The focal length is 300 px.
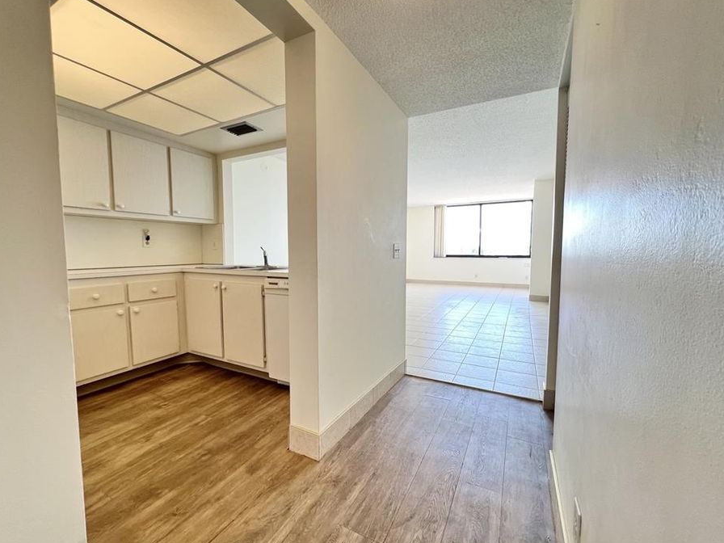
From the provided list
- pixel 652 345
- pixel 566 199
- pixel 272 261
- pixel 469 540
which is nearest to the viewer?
pixel 652 345

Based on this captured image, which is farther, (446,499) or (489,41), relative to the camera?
(489,41)

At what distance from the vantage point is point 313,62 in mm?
1423

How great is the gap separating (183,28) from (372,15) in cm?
91

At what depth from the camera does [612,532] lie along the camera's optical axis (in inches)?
24.8

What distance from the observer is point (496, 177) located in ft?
17.9

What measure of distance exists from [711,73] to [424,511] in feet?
5.05

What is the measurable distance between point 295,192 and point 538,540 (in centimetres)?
175

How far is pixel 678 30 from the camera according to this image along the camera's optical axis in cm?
44

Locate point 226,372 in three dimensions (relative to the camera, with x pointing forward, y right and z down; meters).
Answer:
(2.72, -1.22, 0.91)

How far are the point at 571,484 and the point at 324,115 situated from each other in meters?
1.79

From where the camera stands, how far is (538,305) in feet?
18.7

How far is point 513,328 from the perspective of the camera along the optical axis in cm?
417

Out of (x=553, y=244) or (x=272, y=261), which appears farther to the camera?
(x=272, y=261)

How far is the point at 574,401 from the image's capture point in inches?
40.7

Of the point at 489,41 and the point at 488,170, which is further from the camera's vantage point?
the point at 488,170

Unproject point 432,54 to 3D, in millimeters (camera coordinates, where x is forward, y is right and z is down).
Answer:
(1706, 396, -1226)

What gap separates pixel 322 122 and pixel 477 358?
8.55 ft

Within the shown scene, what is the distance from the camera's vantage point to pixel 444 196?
286 inches

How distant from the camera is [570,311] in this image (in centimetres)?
122

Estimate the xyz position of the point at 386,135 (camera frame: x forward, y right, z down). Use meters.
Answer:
(2.19, 0.17, -0.99)

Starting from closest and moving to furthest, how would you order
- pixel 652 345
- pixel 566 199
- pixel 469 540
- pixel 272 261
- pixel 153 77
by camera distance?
pixel 652 345
pixel 469 540
pixel 566 199
pixel 153 77
pixel 272 261

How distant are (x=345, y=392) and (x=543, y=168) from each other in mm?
4968
